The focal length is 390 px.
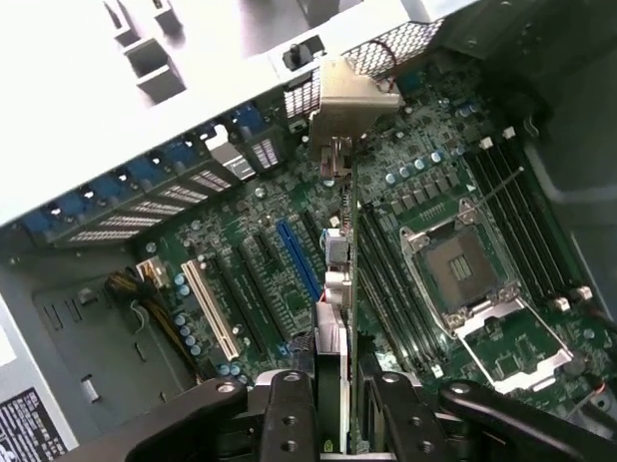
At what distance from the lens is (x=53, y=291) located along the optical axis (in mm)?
212

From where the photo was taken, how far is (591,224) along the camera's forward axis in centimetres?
29.0

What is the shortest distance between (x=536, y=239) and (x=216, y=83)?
0.28m

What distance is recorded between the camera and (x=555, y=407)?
1.055ft

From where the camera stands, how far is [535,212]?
1.050 feet

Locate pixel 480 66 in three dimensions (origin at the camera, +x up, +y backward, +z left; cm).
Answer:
(13.6, -32.2, -14.2)

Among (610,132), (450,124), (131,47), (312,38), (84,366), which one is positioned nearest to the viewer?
(312,38)

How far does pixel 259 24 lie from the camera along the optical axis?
0.34m

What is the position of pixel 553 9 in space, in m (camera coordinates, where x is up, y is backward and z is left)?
(0.126, -0.220, -0.139)

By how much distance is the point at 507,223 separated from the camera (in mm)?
321

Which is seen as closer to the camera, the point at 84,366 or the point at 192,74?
the point at 84,366

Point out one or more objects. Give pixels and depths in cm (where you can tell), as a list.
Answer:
- motherboard (243, 289): 32.0 cm
- gpu (336, 289)
- bracket (349, 99): 11.3 cm

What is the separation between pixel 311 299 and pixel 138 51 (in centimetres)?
23.4

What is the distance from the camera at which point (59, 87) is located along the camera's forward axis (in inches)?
13.18

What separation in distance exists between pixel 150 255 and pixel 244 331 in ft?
0.32

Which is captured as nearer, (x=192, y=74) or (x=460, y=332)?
(x=460, y=332)

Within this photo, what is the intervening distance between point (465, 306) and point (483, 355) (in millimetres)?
44

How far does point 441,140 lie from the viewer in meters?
0.32
